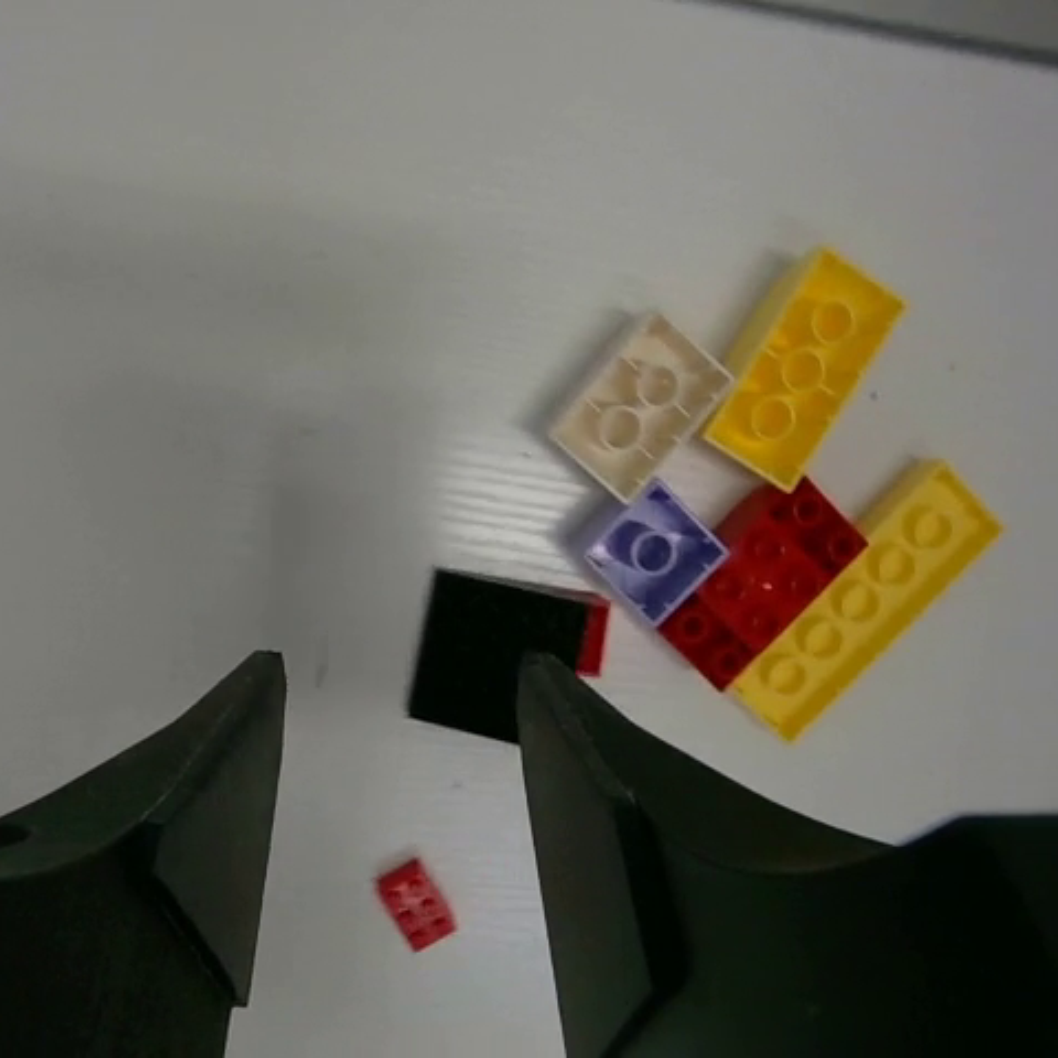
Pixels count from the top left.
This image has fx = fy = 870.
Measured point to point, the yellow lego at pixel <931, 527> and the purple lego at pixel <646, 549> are 4 inches apart.
